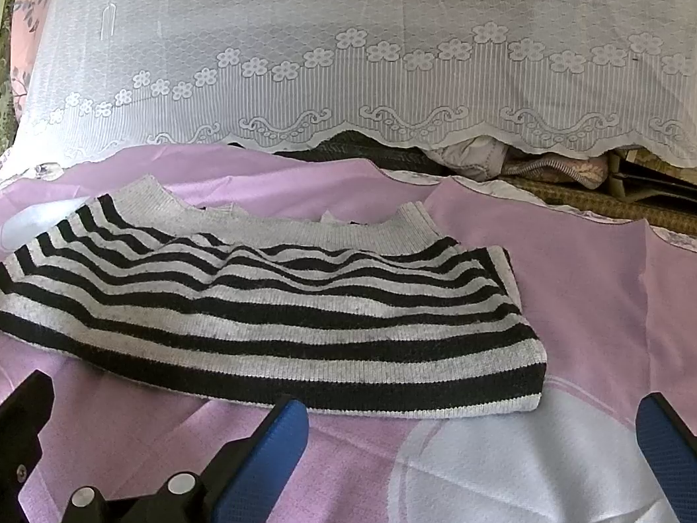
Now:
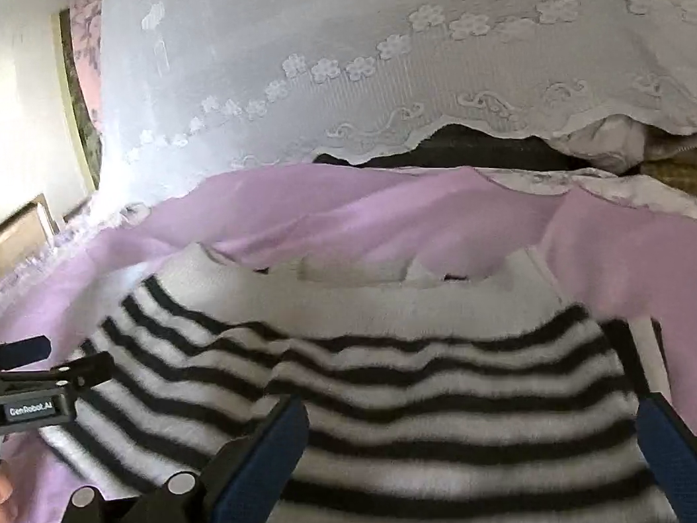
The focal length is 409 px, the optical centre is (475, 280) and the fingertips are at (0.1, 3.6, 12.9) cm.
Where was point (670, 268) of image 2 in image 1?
[517, 230]
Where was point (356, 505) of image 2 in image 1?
[307, 319]
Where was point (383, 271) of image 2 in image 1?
[300, 218]
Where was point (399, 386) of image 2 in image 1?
[327, 271]
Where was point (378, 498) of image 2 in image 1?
[324, 315]
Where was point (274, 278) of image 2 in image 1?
[212, 212]
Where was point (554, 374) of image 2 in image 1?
[436, 272]
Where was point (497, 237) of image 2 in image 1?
[388, 205]
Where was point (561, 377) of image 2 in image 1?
[441, 273]
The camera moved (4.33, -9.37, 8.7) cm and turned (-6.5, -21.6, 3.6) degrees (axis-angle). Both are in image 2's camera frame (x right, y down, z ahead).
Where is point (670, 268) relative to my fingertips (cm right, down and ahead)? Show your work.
In image 1: (517, 230)
Lens distortion: large, but it has little effect on this depth
Corrected for the turn = (517, 230) rotated by (6.5, 21.6, -3.6) degrees = (685, 164)
Disparity in y = 164 − 268 = -104 px
Pixels from centre = 164 − 280 = -116 px
Depth = (focal length × move down − pixels from centre × move ahead) ÷ disparity = (409 × (-9.37) − (-116) × 8.7) ÷ (-104) = (-3832.33 − (-1009.2)) ÷ (-104) = -2823.13 ÷ (-104) = 27.1 cm
Right of the camera ≈ 14.1 cm
Down from the camera ≈ -0.9 cm
From the fingertips = (right, down, depth) − fingertips = (14.1, -0.9, 27.1) − (0.1, 3.6, 12.9) = (14.0, -4.5, 14.2) cm
Would the fingertips close on that exact spot? no
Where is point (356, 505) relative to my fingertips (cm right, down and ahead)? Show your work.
In image 1: (307, 319)
Lens distortion: too large to triangulate
Estimated depth ≈ 14.5 cm
Right of the camera ≈ -4.9 cm
Down from the camera ≈ 9.3 cm
From the fingertips = (right, down, depth) − fingertips = (-4.9, 9.3, 14.5) − (0.1, 3.6, 12.9) = (-5.0, 5.7, 1.6) cm
Would the fingertips close on that exact spot? no
